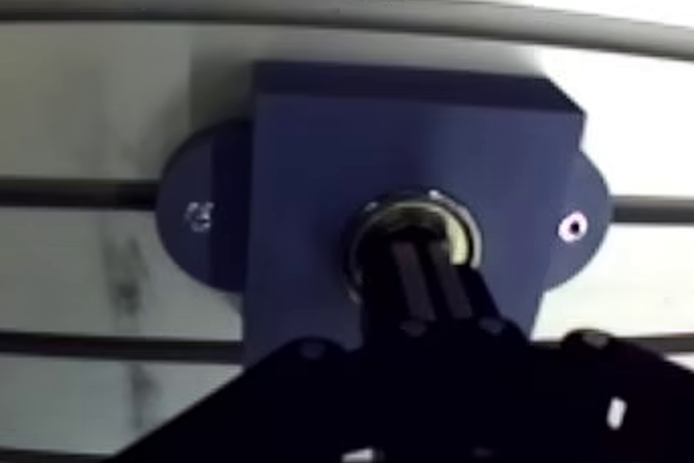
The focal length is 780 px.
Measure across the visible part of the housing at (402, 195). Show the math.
Real size ~ 11.4 cm
Endpoints: (157, 223), (600, 174)
Size in the image = sqrt((600 - 157)**2 + (223 - 174)**2) = 446 px
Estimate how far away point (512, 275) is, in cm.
18.4
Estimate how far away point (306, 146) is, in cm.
16.6
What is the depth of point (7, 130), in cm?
18.7
